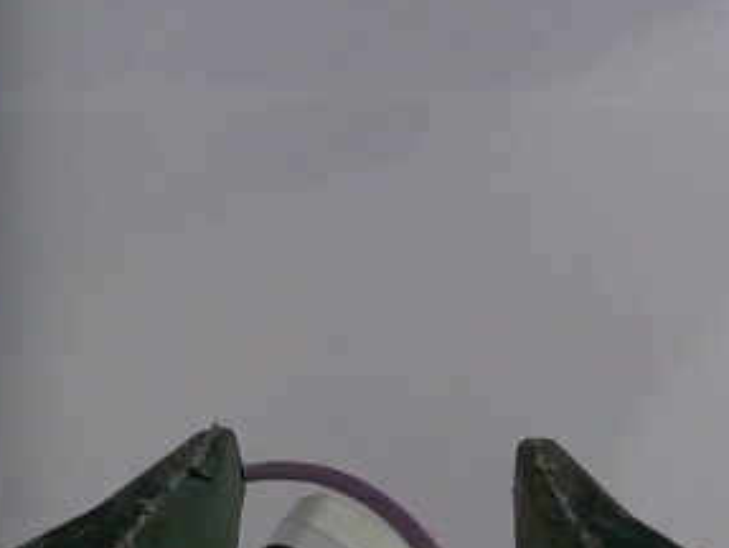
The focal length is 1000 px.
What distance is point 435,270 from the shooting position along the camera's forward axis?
31.31 inches

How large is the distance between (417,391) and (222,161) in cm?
23.9

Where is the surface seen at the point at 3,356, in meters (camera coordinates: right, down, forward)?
(-0.276, 0.064, 0.774)

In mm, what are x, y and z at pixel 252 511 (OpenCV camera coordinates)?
(-86, 184, 766)

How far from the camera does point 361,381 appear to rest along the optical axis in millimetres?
782

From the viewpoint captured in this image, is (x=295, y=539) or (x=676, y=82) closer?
(x=295, y=539)

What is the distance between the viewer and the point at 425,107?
0.813 meters

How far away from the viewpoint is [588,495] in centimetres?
11.3

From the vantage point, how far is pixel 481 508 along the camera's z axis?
771mm

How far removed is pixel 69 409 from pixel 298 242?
0.716 ft

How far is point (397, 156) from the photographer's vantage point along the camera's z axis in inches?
31.78

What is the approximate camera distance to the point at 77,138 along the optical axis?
31.51 inches

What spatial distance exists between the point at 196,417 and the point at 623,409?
0.336 metres

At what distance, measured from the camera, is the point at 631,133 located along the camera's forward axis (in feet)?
2.667

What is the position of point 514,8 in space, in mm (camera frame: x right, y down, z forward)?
(123, -216, 826)

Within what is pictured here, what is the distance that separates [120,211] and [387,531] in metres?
0.597

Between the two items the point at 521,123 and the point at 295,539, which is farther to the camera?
the point at 521,123

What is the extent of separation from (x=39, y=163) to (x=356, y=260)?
0.258 meters

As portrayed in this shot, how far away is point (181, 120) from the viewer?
806 millimetres

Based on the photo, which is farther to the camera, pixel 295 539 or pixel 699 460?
pixel 699 460

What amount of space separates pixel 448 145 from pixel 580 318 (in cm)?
17.4
